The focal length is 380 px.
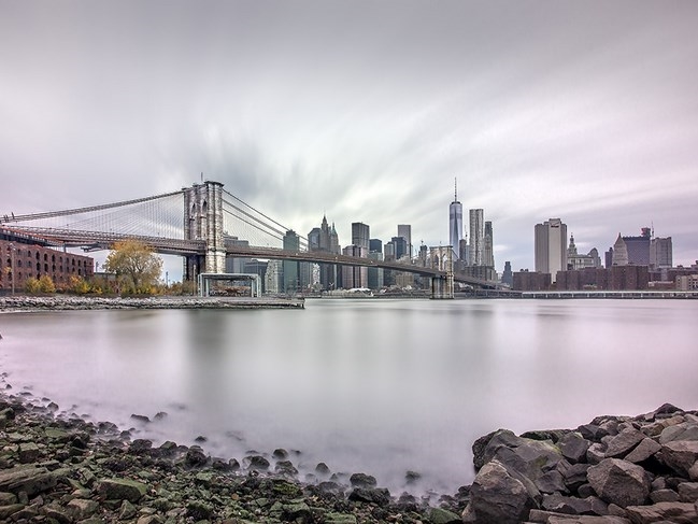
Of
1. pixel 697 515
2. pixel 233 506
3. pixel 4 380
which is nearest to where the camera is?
pixel 697 515

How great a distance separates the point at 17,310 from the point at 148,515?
156ft

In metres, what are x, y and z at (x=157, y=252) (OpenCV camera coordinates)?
(-30.69, -1.52, 59.72)

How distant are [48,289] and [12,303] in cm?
2015

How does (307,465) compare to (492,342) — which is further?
(492,342)

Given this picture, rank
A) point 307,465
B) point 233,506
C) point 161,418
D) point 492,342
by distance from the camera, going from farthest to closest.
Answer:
point 492,342
point 161,418
point 307,465
point 233,506

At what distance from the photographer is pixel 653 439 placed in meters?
4.81

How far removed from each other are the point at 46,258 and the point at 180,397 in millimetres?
81277

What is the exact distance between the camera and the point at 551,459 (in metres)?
4.97

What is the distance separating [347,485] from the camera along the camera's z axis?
17.1 ft

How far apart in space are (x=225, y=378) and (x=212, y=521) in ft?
28.5

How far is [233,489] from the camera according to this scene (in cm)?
459

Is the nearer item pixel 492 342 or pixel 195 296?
pixel 492 342

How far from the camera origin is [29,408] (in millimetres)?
7870

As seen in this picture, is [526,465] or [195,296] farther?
[195,296]

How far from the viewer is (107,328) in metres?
23.9

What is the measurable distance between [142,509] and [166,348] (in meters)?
14.8

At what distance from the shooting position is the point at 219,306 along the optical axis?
5089 centimetres

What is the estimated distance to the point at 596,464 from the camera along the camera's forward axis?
4.62 metres

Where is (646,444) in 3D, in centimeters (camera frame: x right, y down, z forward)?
(343, 211, 443)

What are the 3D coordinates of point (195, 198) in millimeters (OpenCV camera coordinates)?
(-28541, -11710, 69249)

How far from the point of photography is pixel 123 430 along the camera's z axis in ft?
22.7

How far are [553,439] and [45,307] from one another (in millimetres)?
50767
